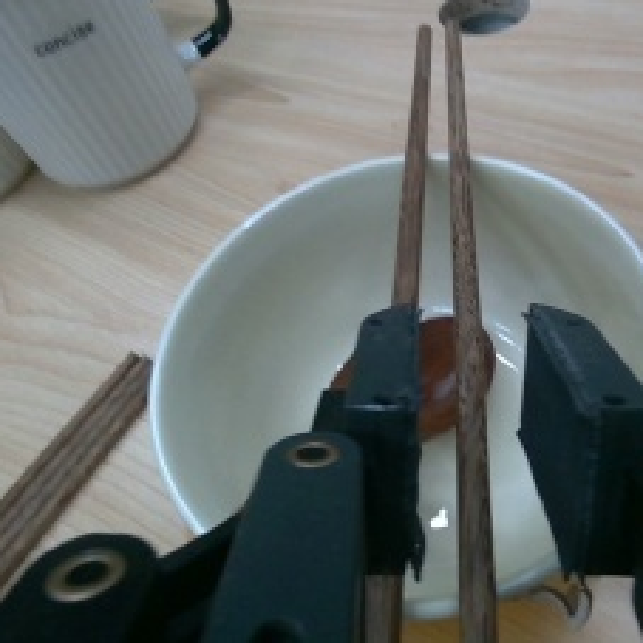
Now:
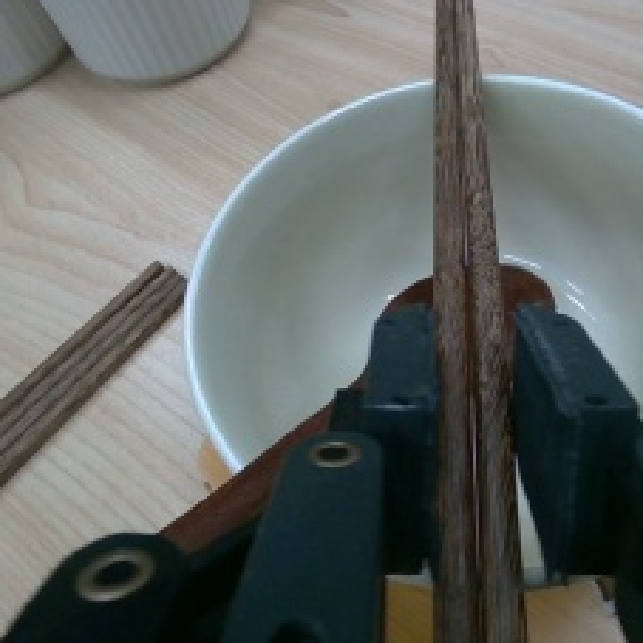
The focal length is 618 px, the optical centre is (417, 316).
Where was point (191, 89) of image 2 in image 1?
[150, 186]
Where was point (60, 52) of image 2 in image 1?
[26, 168]
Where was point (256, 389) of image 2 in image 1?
[224, 463]
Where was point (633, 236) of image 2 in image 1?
[548, 279]
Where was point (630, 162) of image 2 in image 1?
[533, 217]
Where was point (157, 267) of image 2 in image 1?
[133, 358]
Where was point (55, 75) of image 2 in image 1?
[23, 189]
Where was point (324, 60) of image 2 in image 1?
[270, 145]
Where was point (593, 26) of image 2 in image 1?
[511, 83]
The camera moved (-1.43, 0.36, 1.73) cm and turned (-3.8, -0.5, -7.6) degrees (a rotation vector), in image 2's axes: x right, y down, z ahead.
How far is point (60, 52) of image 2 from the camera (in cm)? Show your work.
Same point in image 1: (26, 168)
Lens distortion: small
With the camera's turn undone = (26, 168) rotated by (3.8, 0.5, 7.6) degrees = (51, 74)
Shift in y = 74 - 52 = 22 px
Pixels from centre = 74 - 316 = -242 px
Depth = (focal length * move down - pixels from centre * move ahead) / shift = (618 * 0.36 - (-242) * 1.73) / 22 = (222.48 - (-418.66)) / 22 = 641.14 / 22 = 29.1 cm
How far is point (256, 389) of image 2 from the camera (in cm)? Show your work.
Same point in image 1: (224, 463)
Lens distortion: small
With the camera's turn undone = (224, 463) rotated by (3.8, 0.5, 7.6) degrees = (217, 394)
Shift in x = 217 - 256 = -39 px
Pixels from centre = 217 - 417 = -200 px
Depth = (focal length * move right - pixels from centre * move ahead) / shift = (618 * (-1.43) - (-200) * 1.73) / (-39) = (-883.74 - (-346)) / (-39) = -537.74 / (-39) = 13.8 cm
